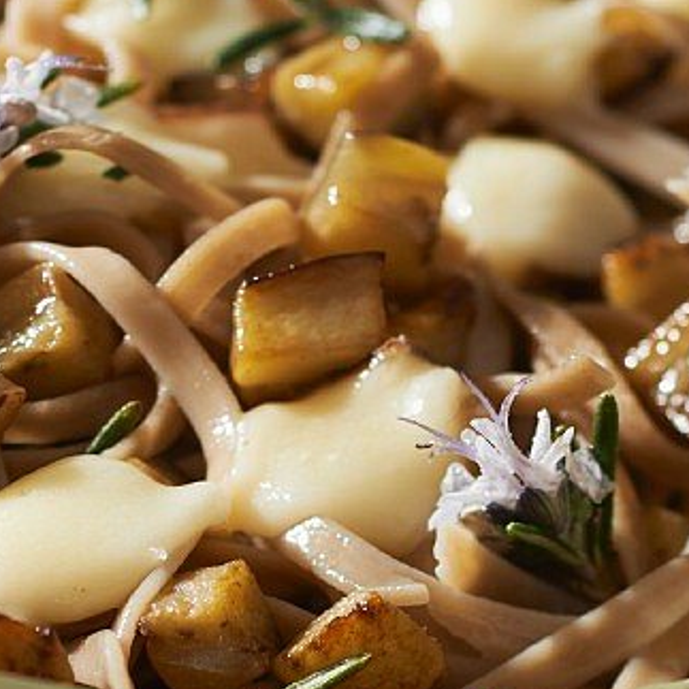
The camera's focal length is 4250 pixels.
grip width for the rosemary sprig near (x=538, y=491) - 0.9 inches
camera range to the rosemary sprig near (x=538, y=491) - 17.7 inches
the melted cheese near (x=73, y=538) depth - 17.7 inches
